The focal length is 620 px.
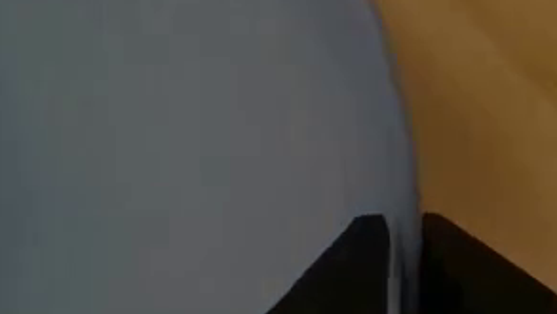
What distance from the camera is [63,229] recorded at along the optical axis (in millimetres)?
155

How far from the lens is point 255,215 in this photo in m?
0.131

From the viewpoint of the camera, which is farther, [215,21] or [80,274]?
[80,274]

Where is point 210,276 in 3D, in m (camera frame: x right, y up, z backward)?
(-0.014, -0.026, -0.138)

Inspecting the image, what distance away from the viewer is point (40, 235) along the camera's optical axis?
0.158m

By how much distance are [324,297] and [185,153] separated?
7.2 cm

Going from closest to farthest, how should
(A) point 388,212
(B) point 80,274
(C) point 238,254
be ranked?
(A) point 388,212 < (C) point 238,254 < (B) point 80,274

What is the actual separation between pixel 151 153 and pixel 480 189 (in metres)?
0.087

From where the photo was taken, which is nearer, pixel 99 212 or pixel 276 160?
pixel 276 160

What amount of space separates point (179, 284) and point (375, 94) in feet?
0.207

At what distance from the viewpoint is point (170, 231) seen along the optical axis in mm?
142

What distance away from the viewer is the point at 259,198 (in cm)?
13.0

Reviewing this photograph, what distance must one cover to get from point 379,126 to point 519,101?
0.065m

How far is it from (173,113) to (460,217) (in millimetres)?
83

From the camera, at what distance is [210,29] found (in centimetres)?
12.9

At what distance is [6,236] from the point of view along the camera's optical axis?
162 mm

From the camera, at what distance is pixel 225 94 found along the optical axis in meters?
0.130

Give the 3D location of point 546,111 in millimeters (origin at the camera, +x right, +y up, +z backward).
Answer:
(72, 12, -158)

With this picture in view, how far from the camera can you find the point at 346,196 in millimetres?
119

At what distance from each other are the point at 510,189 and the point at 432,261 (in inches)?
3.28

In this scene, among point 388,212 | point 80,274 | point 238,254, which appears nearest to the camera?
point 388,212

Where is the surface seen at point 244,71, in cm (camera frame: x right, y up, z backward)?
(-0.7, 1.7, -12.7)

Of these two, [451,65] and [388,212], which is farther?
[451,65]
